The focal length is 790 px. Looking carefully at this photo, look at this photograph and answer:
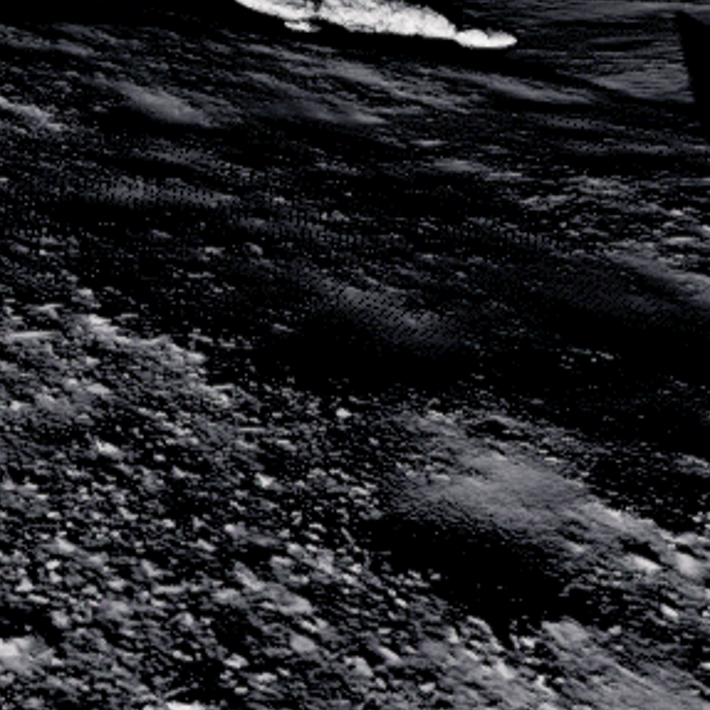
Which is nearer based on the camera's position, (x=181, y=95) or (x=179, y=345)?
(x=179, y=345)

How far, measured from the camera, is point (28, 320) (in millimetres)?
3774

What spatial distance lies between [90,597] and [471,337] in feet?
7.50

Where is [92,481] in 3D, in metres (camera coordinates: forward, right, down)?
(3.03, -0.99, 0.45)

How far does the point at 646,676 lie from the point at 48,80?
7001mm

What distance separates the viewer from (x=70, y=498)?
9.67ft

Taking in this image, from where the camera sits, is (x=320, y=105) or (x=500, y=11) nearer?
(x=320, y=105)

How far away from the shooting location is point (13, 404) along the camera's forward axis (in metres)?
3.30

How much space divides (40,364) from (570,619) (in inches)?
92.0

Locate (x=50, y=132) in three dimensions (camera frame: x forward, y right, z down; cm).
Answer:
(632, -261, -190)

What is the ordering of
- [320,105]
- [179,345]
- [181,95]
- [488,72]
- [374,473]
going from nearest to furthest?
[374,473]
[179,345]
[181,95]
[320,105]
[488,72]

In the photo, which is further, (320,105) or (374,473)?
(320,105)

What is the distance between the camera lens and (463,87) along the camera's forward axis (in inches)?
356

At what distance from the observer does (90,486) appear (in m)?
3.01

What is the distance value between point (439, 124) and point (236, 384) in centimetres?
516

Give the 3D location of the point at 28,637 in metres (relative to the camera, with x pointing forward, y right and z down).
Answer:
(2.51, -1.00, 0.83)

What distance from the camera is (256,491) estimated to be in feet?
10.2

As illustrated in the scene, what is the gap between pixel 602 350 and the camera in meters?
4.28

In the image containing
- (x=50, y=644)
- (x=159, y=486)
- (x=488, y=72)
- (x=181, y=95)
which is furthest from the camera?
(x=488, y=72)

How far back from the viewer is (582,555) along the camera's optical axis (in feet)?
10.0

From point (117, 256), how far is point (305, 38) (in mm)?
7315

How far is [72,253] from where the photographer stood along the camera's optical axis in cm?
442

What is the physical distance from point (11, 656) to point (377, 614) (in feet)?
3.67
